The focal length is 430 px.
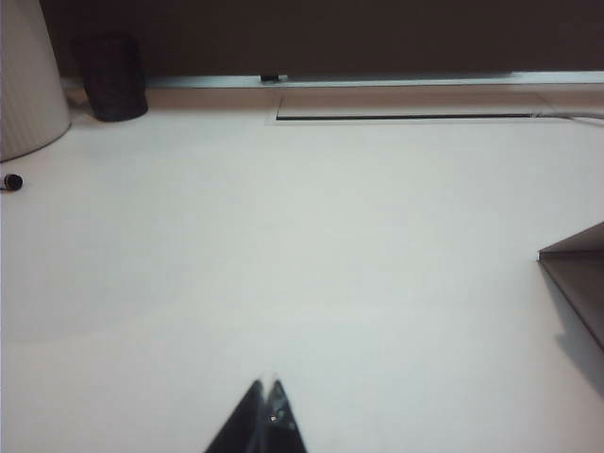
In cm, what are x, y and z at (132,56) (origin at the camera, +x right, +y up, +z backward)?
(-23.4, 22.9, -57.1)

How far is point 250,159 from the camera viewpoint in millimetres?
480

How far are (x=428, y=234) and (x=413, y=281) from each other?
62 mm

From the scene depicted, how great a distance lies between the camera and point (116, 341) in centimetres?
27.0

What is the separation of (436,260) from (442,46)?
445 millimetres

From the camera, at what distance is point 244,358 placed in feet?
0.838

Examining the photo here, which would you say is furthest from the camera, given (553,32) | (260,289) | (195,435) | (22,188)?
(553,32)

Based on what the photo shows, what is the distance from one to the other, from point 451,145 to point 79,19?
0.567 m

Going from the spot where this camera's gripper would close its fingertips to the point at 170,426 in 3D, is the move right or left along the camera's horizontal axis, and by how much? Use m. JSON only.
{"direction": "left", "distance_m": 0.053}

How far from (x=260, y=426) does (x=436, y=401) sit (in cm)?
9.4

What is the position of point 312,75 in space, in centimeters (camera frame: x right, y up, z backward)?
(0.7, 24.3, -68.1)

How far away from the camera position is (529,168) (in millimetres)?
443

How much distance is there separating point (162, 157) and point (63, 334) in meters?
0.261

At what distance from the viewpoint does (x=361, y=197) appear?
15.96 inches

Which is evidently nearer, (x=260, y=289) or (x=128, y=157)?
(x=260, y=289)

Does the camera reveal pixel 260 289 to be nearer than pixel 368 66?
Yes

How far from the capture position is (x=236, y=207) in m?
0.397

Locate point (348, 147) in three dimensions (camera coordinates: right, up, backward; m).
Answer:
(0.047, 0.094, -0.497)

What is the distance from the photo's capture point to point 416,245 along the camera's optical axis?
0.342 m

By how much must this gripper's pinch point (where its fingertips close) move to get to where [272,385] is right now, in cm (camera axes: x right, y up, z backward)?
(-0.1, -0.3, -2.1)

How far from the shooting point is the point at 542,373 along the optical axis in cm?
24.1

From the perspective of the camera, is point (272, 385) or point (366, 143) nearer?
point (272, 385)

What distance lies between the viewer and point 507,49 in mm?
639

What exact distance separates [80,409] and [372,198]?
0.281m

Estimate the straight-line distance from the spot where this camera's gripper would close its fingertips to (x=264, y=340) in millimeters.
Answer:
51

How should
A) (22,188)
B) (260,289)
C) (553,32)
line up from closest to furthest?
(260,289), (22,188), (553,32)
